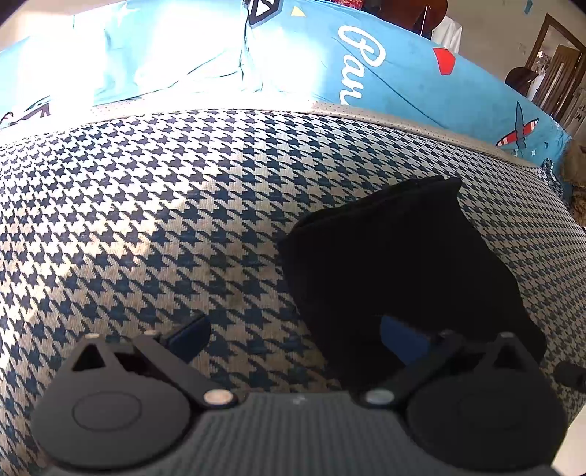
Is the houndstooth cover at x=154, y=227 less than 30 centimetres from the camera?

yep

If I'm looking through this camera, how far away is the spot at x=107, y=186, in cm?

about 21.3 centimetres

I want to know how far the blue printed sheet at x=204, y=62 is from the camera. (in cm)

about 29.2 centimetres

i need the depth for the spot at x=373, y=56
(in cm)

about 33.2 centimetres

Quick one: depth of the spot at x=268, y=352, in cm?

about 16.9 centimetres

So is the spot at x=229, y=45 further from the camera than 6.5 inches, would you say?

yep

